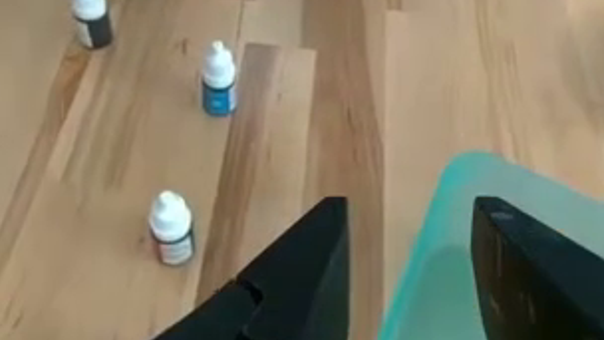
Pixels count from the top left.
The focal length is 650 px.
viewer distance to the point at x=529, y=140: 378 millimeters
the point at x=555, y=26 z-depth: 437 millimeters
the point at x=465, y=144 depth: 373 millimeters
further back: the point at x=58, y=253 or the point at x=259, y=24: The point at x=259, y=24
